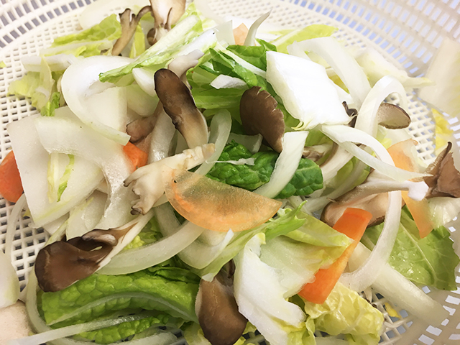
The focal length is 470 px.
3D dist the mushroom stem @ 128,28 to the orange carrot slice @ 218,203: 5 inches.
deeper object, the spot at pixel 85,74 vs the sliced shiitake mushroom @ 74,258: The spot at pixel 85,74.
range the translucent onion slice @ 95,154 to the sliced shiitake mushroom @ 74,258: 2 inches.
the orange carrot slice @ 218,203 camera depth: 7 inches.
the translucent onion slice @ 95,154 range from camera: 8 inches.
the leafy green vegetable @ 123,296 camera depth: 7 inches.
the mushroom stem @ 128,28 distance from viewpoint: 10 inches.
